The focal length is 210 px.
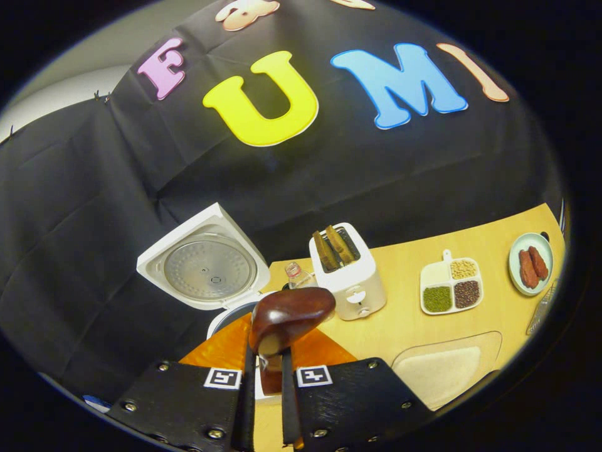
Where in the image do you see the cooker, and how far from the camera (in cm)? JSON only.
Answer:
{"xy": [227, 314], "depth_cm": 40.6}

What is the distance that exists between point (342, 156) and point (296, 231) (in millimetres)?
333

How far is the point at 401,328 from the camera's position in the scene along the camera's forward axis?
0.36m

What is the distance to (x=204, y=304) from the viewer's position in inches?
15.97

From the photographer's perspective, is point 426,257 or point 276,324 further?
point 426,257

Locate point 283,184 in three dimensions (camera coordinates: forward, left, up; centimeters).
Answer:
(62.2, 5.4, 14.7)

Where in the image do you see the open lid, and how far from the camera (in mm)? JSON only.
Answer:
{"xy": [205, 269], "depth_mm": 361}

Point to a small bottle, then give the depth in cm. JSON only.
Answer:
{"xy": [296, 274], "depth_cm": 39.2}

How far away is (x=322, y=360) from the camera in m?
0.08

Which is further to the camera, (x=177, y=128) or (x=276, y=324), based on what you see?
(x=177, y=128)

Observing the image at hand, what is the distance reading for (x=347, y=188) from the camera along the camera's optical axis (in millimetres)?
595

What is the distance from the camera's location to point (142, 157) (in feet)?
2.01

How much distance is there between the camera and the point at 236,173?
2.014ft

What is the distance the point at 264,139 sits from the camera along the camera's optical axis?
21.14 inches

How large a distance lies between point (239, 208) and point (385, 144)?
537 mm

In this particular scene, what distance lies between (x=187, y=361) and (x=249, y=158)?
2.005 feet

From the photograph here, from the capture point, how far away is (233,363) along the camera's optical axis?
2.85 inches

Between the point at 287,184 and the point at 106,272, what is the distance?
876mm

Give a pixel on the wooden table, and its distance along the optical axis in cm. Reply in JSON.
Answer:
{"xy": [403, 326], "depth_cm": 35.6}

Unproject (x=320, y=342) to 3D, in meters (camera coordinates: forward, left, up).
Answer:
(0.099, -0.015, -0.076)

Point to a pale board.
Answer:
(446, 367)

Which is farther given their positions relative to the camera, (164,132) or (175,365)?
(164,132)

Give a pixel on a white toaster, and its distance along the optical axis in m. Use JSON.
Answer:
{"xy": [349, 279], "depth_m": 0.361}
